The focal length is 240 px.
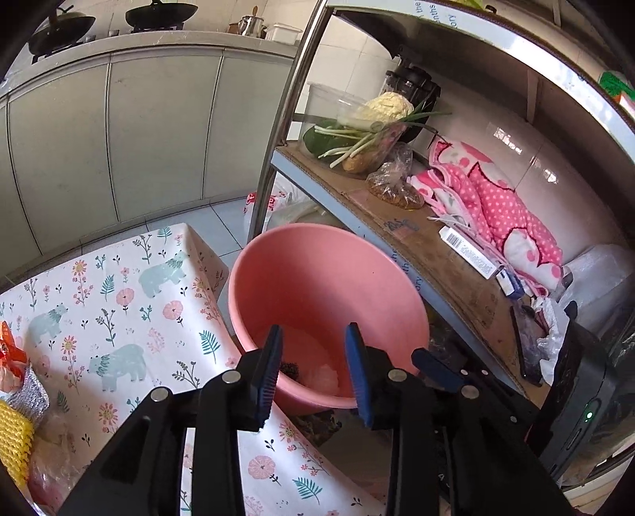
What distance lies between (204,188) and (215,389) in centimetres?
105.8

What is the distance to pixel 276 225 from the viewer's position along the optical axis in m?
0.569

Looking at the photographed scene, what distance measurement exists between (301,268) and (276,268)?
0.138ft

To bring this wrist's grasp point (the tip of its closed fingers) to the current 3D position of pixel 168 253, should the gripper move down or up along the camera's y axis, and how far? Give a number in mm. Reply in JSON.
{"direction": "up", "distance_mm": 54}

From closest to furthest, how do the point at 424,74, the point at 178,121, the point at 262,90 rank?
the point at 424,74
the point at 178,121
the point at 262,90

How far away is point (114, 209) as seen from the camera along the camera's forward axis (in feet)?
2.219

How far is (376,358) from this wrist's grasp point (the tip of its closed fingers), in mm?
45

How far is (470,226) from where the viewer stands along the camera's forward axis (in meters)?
0.454

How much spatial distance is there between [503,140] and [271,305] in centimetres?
68.3

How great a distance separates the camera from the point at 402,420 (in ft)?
0.187

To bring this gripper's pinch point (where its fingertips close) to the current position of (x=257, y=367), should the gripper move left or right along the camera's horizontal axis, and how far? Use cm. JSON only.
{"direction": "left", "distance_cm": 2.2}

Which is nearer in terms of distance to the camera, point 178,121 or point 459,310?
point 459,310

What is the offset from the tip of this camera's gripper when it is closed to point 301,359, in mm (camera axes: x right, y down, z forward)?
(-23, 116, 261)

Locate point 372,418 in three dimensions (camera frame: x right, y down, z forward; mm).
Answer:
(18, 47, 66)

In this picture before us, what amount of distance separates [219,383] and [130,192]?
37.97 inches

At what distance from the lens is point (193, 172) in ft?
2.776

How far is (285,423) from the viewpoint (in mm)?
173

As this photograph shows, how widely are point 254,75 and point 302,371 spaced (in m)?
0.971

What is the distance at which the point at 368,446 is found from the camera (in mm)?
356

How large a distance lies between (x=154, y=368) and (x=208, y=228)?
0.892m

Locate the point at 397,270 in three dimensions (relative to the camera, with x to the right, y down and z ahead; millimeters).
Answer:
(108, 0, 311)

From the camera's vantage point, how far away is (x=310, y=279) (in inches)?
13.88

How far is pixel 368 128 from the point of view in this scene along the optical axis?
37.8 cm

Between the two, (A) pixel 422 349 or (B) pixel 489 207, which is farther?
(B) pixel 489 207

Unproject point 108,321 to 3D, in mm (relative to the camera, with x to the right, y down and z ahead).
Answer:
(-206, 51, 175)

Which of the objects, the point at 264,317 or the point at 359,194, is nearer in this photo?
the point at 264,317

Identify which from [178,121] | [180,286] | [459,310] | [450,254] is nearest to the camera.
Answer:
[180,286]
